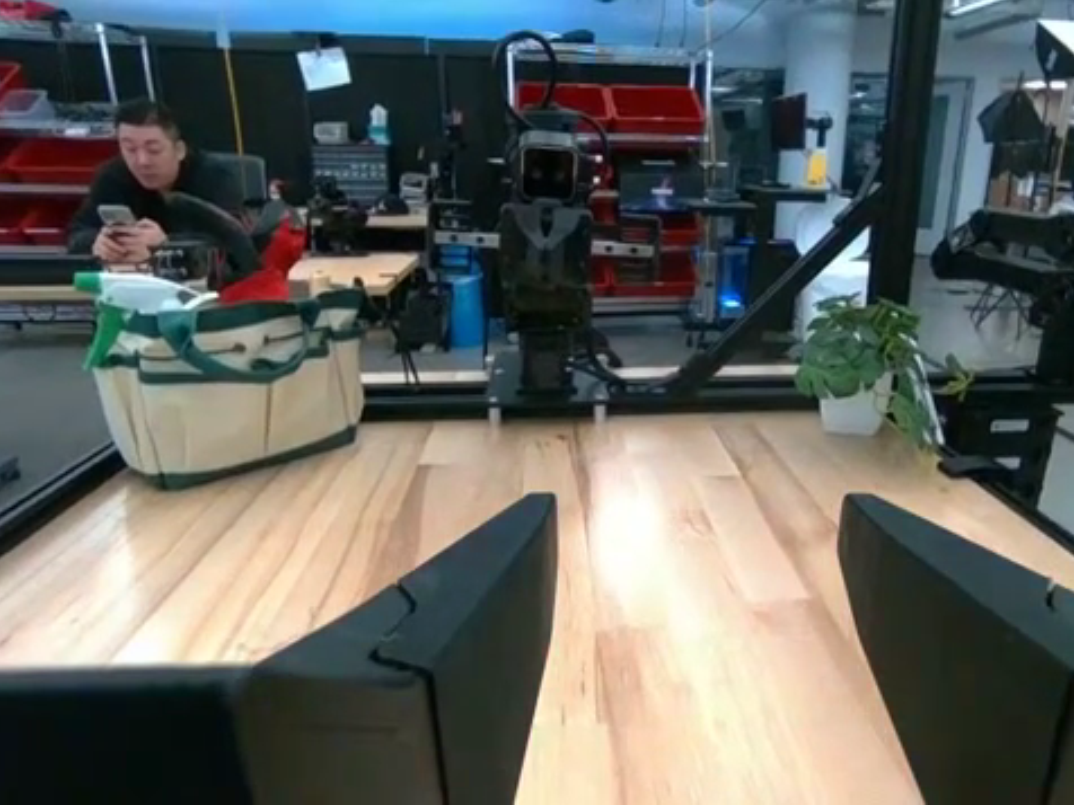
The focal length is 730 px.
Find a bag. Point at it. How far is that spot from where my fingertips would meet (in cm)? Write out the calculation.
Where the fingertips would meet: at (705, 533), depth ≈ 11.0 cm
Bag: at (229, 379), depth ≈ 56.3 cm
Ahead = object depth - fingertip depth = 56.3 - 11.0 = 45.3 cm
Right of the fingertips ≈ -32.7 cm
Down from the fingertips ≈ -3.9 cm
Straight-line distance = √(ahead² + right² + down²) = √(45.3² + (-32.7)² + (-3.9)²) = 56.0 cm
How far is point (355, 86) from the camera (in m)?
4.567
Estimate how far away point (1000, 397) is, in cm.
81.5
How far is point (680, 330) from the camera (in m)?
4.900
